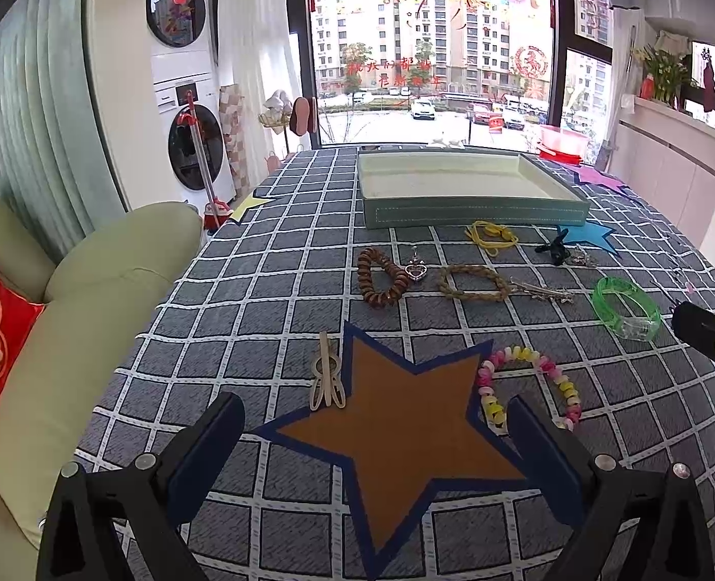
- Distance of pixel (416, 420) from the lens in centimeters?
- 16.6 centimeters
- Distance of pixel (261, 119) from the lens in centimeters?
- 175.0 centimeters
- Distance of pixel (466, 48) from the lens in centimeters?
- 156.7 centimeters
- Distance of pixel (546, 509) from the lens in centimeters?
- 11.1 centimeters
